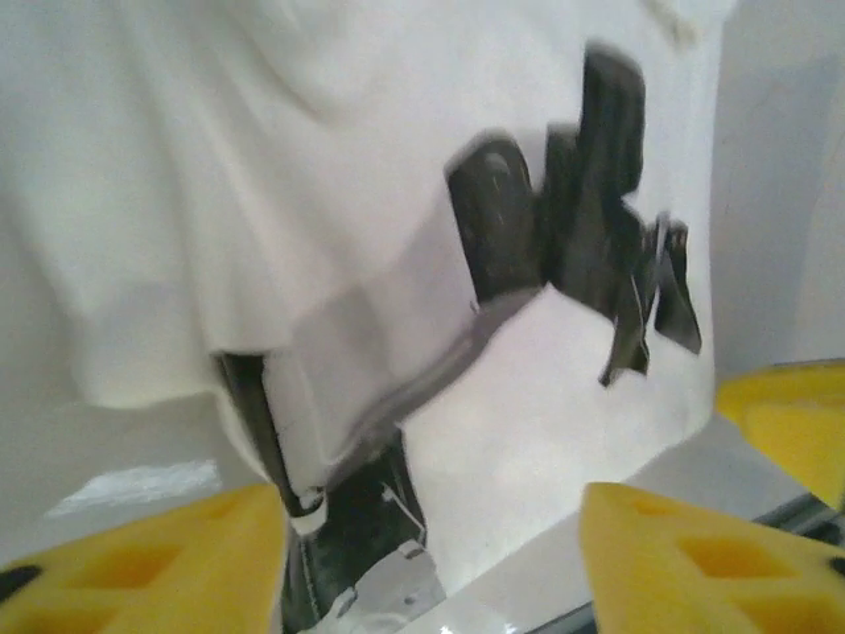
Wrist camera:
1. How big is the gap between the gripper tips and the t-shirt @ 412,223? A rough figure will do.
0.08 m in a straight line.
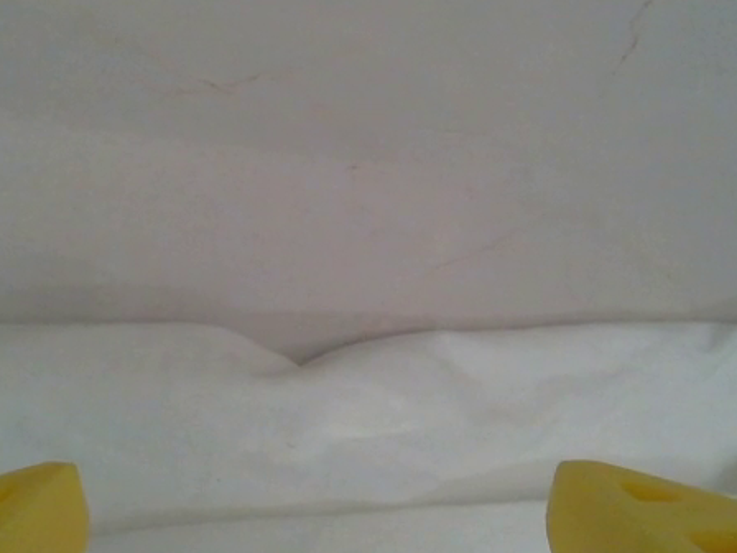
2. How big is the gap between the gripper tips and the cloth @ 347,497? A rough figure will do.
0.12 m in a straight line.
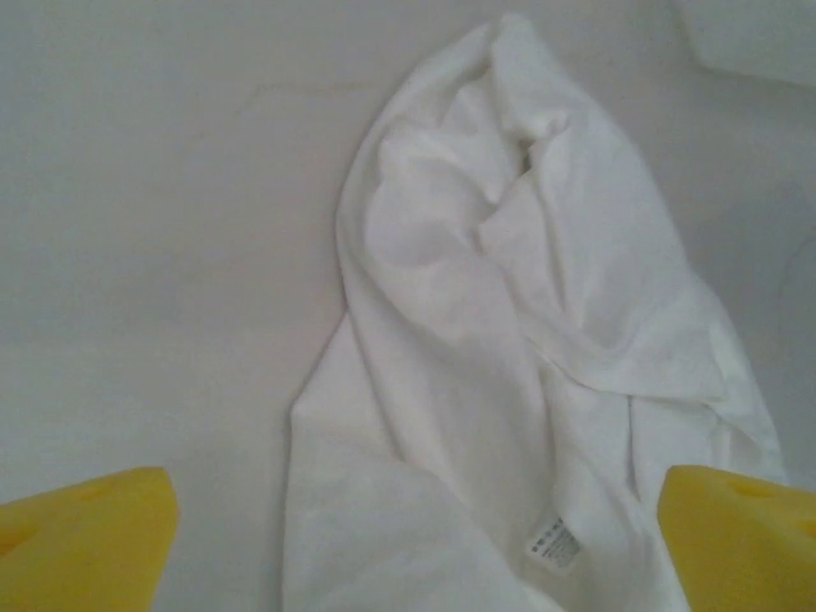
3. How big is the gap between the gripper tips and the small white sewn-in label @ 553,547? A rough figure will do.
0.18 m in a straight line.
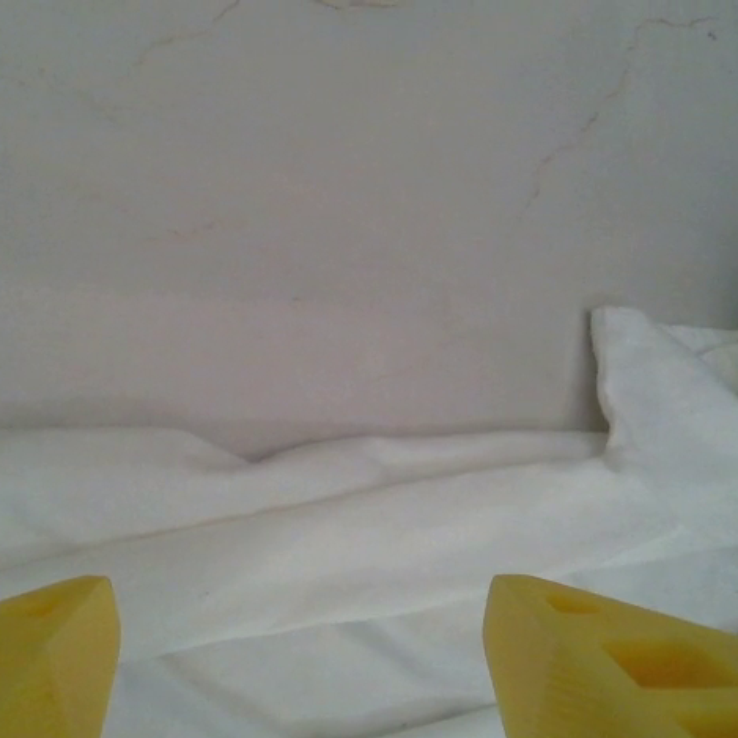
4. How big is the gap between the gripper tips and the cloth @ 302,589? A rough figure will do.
0.14 m in a straight line.
